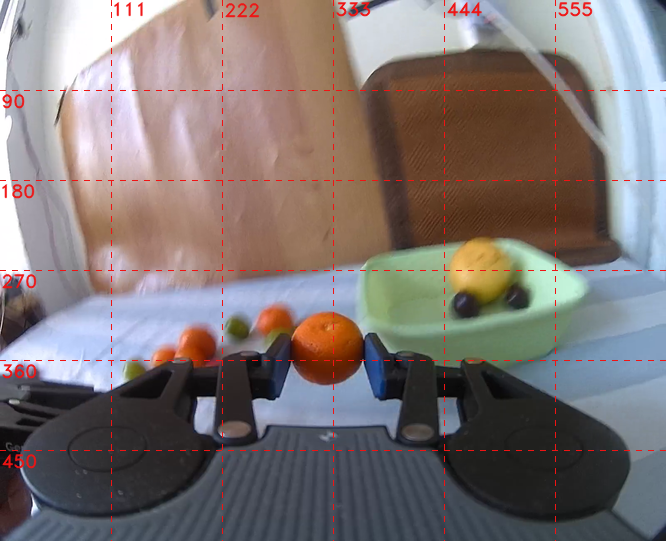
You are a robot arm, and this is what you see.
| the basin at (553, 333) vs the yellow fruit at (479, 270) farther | yellow fruit |
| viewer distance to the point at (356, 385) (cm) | 21.7 |
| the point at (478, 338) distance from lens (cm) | 17.3 |
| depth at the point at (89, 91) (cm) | 48.1 |
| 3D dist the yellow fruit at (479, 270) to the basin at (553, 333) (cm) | 10.0 |
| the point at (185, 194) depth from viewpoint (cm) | 53.0 |
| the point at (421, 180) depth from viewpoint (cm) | 41.1 |
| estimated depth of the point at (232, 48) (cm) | 41.0 |
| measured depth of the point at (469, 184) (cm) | 39.5 |
